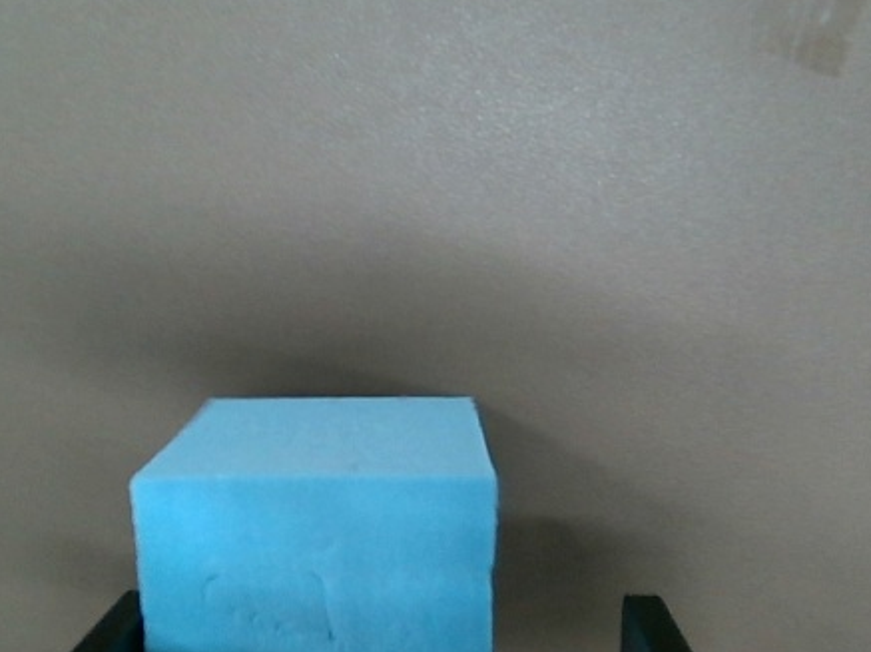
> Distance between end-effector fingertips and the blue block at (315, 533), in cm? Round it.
The fingertips are 5 centimetres from the blue block at (315, 533).
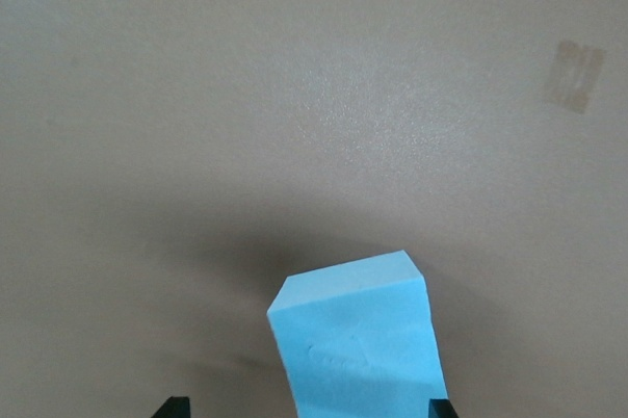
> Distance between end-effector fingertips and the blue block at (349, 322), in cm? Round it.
The fingertips are 4 centimetres from the blue block at (349, 322).
